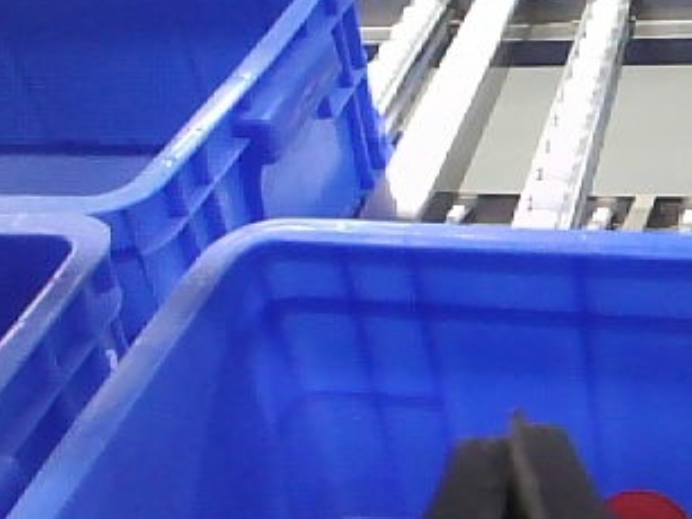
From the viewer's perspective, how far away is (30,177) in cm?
85.7

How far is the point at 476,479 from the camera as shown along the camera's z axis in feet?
0.330

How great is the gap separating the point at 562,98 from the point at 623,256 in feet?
1.586

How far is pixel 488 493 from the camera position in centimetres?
9.8

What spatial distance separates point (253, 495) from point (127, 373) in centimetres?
9.5

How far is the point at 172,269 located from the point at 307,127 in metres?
0.155

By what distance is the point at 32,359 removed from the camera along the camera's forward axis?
1.360ft

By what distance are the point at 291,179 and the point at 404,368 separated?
7.72 inches

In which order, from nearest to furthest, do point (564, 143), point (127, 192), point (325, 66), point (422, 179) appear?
1. point (127, 192)
2. point (325, 66)
3. point (422, 179)
4. point (564, 143)

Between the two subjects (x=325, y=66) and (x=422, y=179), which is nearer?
(x=325, y=66)

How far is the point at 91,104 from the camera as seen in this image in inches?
33.61

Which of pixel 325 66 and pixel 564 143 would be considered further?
pixel 564 143

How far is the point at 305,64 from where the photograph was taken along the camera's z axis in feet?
2.060

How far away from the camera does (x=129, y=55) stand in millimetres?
817

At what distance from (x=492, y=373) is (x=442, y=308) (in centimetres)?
3.7

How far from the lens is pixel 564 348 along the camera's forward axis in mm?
426

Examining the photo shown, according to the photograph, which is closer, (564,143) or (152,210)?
(152,210)

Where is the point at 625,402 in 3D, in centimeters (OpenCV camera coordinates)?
(11.0, 5.7, 43.3)

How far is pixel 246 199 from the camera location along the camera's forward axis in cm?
57.9

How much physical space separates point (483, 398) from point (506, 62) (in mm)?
556

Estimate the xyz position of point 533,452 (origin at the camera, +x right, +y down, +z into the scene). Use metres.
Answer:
(0.018, 0.019, 0.109)

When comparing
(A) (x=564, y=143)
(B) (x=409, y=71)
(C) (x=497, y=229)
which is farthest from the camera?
(B) (x=409, y=71)

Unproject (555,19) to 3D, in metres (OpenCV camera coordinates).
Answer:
(0.203, -0.234, 1.057)
